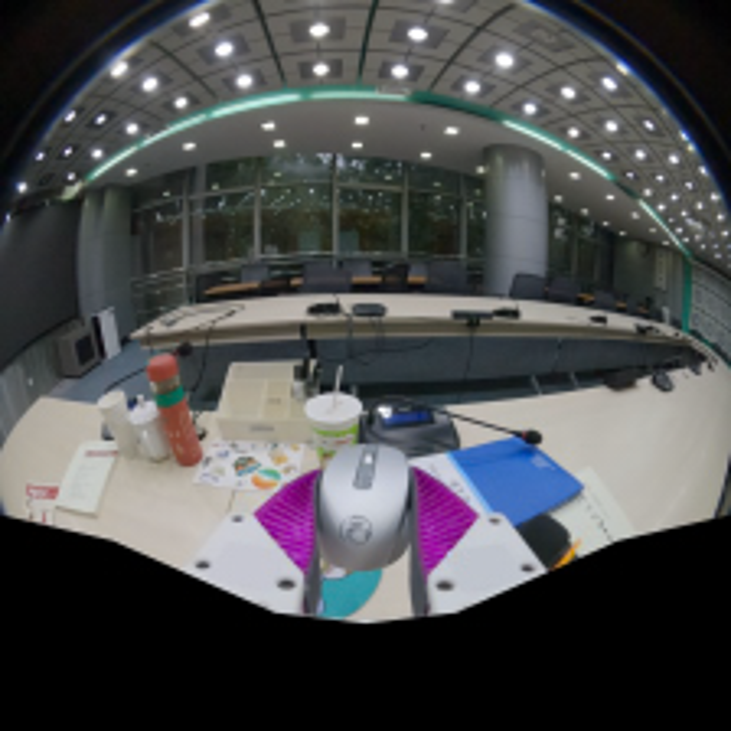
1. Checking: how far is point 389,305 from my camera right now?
1.902 m
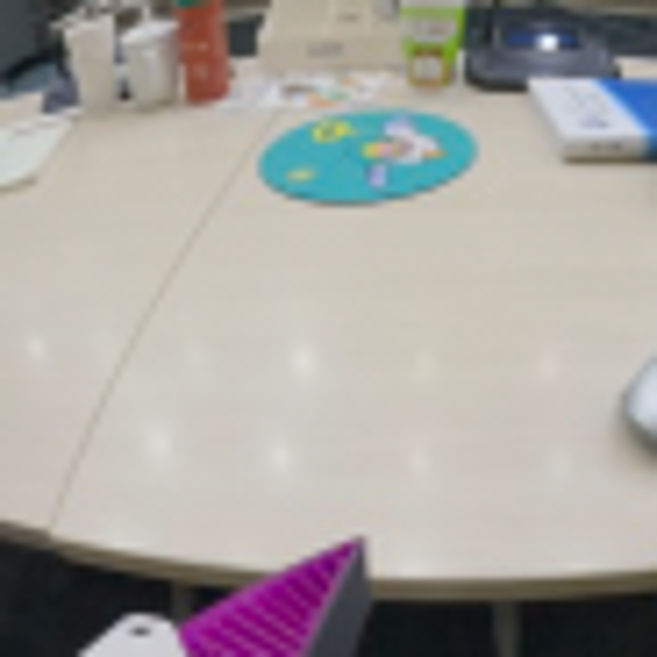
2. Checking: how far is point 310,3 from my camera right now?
0.879 m
